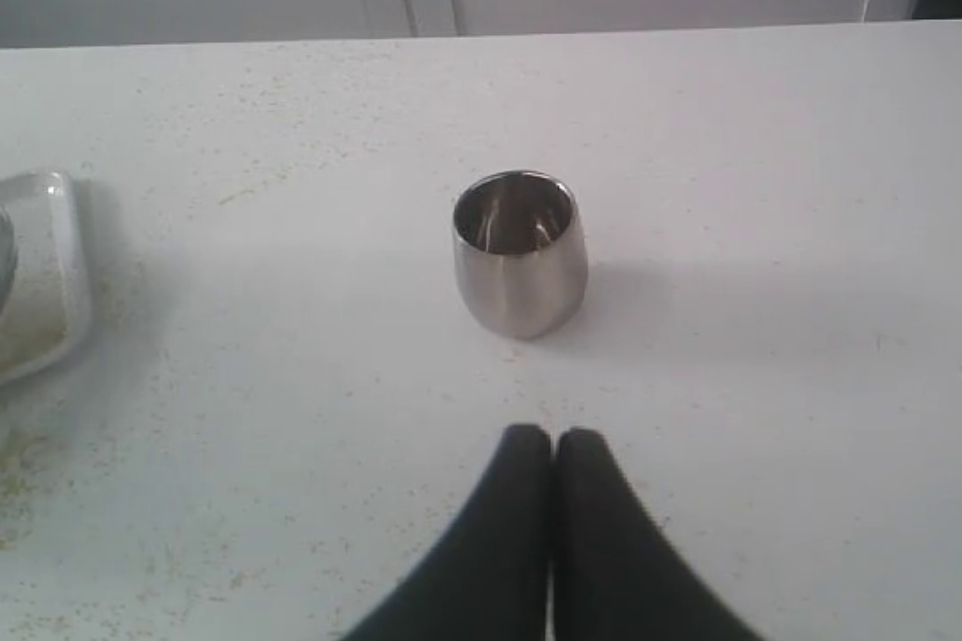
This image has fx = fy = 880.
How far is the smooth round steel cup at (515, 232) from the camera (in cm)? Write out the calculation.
Physical size ~ 9.3 cm
Opposite edges: (507, 174), (532, 337)
Apparent size = sqrt((532 - 507)**2 + (337 - 174)**2) = 165 px
Depth = focal length * physical size / apparent size = 880 * 9.3 / 165 = 49.6 cm
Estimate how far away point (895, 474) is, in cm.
42.6
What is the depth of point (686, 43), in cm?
69.6
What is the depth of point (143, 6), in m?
1.187
